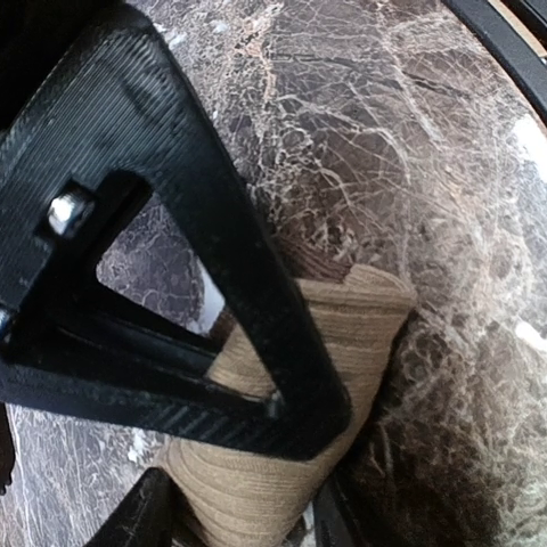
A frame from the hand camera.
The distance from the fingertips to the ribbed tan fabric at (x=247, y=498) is 1.3 centimeters.
